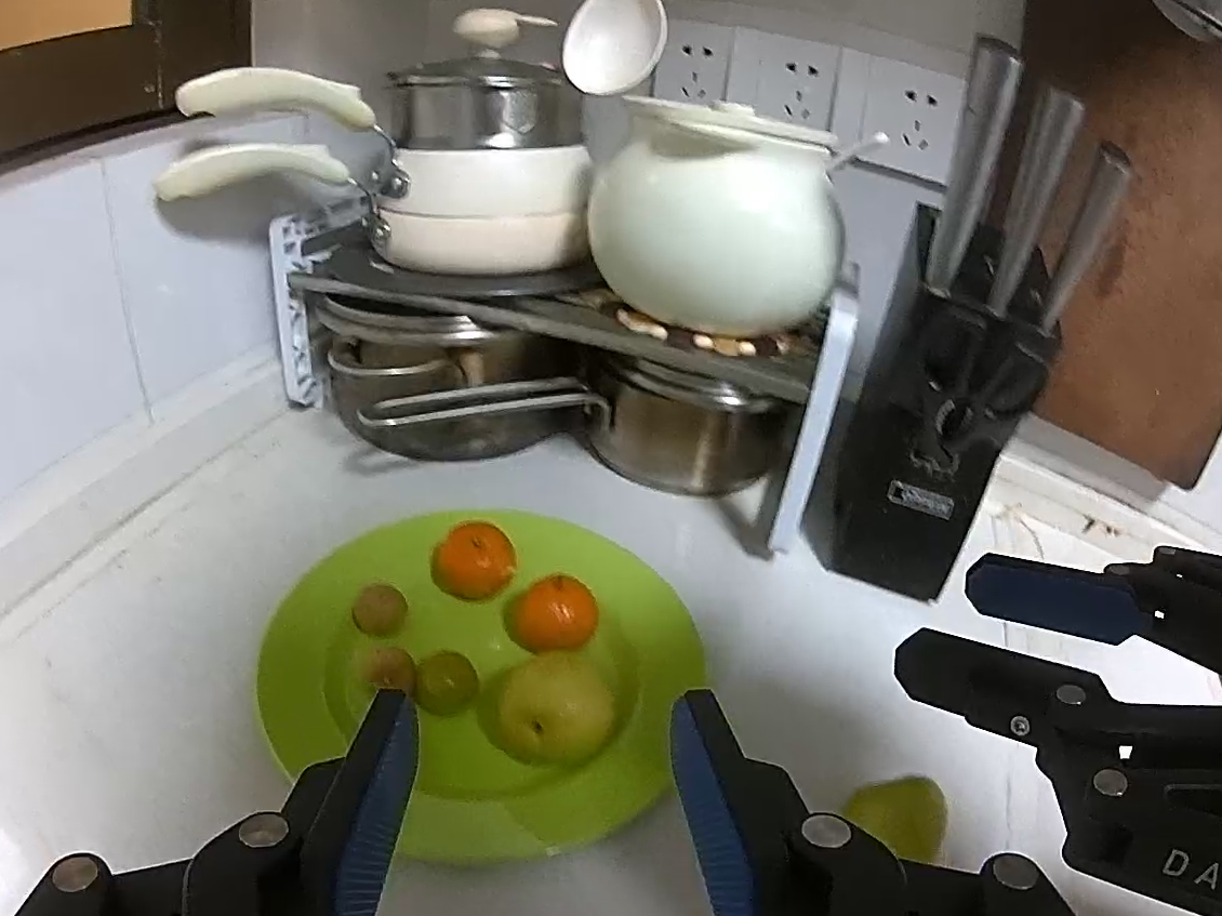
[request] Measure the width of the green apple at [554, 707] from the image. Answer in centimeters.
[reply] I'd put it at 4.9 cm.
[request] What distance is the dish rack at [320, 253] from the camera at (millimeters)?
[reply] About 458 mm from the camera.
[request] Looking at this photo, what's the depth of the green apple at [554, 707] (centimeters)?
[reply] Looks like 26.3 cm.
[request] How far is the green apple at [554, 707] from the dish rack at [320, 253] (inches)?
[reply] ~15.3 in
